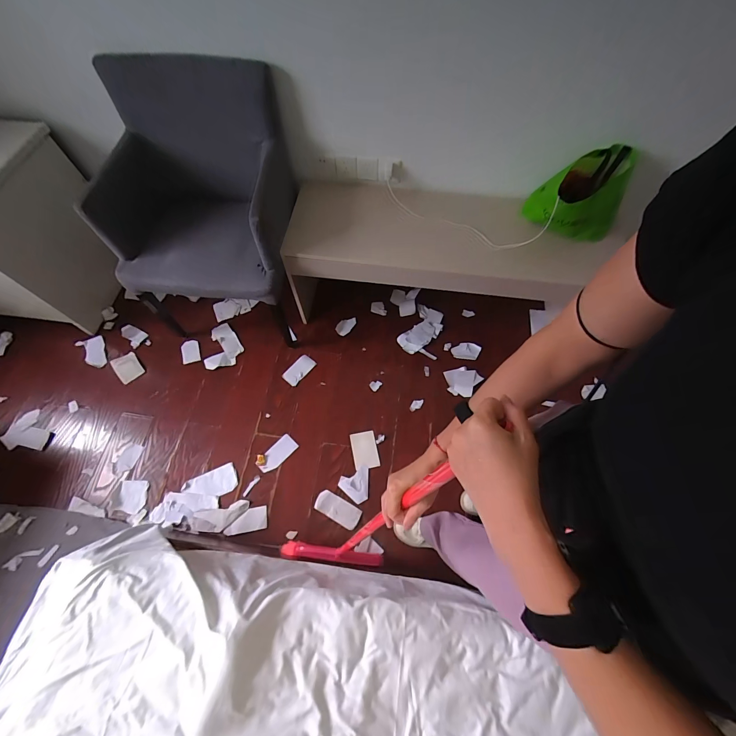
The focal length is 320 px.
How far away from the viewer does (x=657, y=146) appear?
104.0 centimetres

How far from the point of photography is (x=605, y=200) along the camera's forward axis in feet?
3.490

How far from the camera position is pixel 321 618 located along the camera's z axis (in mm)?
733

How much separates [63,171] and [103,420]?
1053 mm

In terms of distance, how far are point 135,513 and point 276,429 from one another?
594mm

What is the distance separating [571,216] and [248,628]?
146.2cm

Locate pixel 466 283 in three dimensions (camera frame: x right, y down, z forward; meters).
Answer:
(0.360, -0.309, 1.180)

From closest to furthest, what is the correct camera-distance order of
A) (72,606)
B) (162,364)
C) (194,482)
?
(72,606) → (194,482) → (162,364)

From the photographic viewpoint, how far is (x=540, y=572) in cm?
24.5

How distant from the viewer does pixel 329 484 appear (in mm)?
1301

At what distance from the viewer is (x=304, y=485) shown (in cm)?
129.0

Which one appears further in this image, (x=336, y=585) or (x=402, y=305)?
(x=402, y=305)

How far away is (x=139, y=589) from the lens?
0.758 m

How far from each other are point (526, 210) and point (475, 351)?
61.3cm

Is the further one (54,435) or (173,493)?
(54,435)

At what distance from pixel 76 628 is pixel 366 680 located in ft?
2.138

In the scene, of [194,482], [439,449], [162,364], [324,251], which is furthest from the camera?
[162,364]

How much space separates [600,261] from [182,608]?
5.442ft

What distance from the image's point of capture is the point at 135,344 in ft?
5.068

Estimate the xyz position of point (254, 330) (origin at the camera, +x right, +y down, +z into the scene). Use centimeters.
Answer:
(-55.4, -18.5, 157.3)

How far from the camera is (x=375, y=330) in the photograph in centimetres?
159.1

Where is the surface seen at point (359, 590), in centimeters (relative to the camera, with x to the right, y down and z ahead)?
(-2.1, 56.5, 82.2)

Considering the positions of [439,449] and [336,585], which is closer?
[439,449]
